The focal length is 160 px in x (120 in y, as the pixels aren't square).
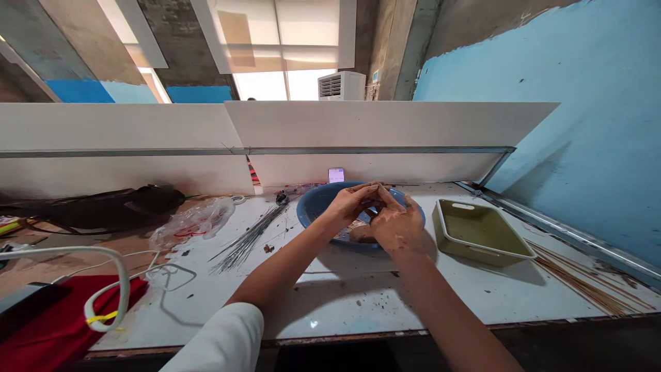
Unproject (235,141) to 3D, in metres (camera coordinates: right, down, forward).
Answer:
(-0.388, -0.248, 0.677)

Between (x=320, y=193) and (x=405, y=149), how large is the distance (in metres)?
0.473

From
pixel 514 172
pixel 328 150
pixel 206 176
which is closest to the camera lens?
pixel 328 150

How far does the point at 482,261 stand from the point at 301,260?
1.713ft

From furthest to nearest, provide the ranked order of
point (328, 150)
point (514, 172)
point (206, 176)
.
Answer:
1. point (514, 172)
2. point (206, 176)
3. point (328, 150)

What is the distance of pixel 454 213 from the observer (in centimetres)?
61.9

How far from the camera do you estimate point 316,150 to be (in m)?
0.686

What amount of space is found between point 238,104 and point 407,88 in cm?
190.9

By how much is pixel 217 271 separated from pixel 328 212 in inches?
15.73

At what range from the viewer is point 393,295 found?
0.369 m

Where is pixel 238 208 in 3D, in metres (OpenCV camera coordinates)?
(-0.402, 0.136, 0.723)

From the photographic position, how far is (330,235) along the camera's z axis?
0.332 m

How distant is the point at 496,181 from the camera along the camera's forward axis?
1.087 meters

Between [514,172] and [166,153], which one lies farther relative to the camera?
[514,172]

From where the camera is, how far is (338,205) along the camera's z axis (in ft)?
1.073

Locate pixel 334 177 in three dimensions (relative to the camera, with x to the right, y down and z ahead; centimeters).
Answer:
(3.8, -5.6, 83.0)

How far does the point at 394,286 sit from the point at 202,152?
94.1 centimetres

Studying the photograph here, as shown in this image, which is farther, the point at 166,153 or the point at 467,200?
the point at 467,200

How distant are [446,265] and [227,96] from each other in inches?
195.98

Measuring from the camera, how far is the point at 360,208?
15.02 inches

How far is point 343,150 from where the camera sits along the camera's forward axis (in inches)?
27.27

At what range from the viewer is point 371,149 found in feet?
2.318

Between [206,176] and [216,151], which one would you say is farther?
[206,176]
